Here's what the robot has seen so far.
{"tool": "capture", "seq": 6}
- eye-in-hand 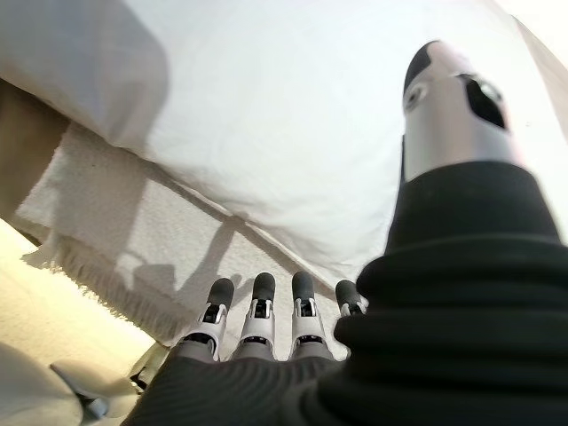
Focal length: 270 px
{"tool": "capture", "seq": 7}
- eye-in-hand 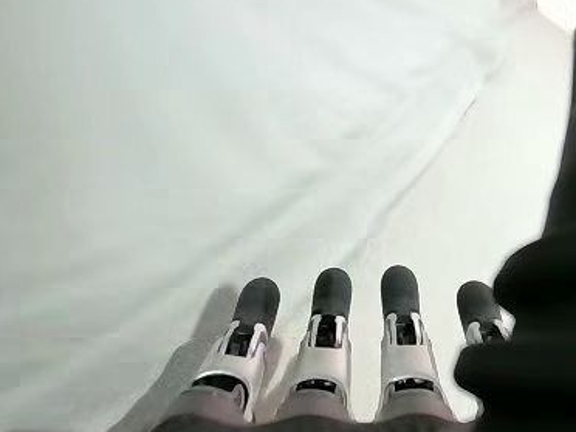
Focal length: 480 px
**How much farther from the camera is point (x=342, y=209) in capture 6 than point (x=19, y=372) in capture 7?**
1.6 inches

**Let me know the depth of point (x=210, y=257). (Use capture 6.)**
11.1 inches

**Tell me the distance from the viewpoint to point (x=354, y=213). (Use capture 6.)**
10.8 inches

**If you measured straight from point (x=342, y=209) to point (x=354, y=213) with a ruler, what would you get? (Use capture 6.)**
0.5 inches

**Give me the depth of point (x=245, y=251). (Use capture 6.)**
11.2 inches

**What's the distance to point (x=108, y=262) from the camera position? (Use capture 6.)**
11.0 inches

